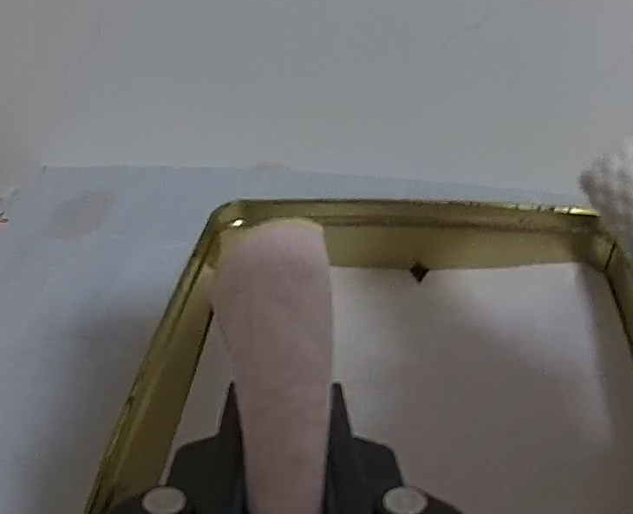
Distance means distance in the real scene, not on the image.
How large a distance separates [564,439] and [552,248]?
11.5 centimetres

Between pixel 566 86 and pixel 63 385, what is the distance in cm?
33.5

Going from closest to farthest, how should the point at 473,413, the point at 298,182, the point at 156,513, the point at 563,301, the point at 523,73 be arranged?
the point at 156,513
the point at 473,413
the point at 563,301
the point at 523,73
the point at 298,182

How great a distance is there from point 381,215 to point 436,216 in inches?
1.11

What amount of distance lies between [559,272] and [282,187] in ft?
0.626

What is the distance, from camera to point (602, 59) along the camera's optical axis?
287 mm

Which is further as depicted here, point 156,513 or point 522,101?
point 522,101

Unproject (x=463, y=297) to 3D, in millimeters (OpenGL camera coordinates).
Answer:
(74, -20, -263)

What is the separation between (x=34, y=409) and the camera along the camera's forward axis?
0.717ft

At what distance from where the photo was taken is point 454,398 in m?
0.213

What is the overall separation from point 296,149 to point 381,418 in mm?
221

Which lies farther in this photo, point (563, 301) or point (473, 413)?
point (563, 301)

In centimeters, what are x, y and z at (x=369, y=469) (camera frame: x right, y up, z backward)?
(1.0, -3.7, -8.8)

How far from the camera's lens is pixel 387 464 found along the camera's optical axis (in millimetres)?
90

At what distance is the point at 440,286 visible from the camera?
0.890 feet

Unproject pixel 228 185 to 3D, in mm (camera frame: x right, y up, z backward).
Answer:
(-61, 50, -371)

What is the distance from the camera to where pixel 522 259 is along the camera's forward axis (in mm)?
277

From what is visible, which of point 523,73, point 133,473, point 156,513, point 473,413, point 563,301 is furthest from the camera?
point 523,73

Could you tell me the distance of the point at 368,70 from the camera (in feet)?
1.062

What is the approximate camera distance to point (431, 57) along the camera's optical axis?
0.311m

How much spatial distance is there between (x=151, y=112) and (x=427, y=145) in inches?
7.67

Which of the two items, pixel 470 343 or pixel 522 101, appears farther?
pixel 522 101

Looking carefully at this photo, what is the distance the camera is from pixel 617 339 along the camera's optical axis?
0.235 meters
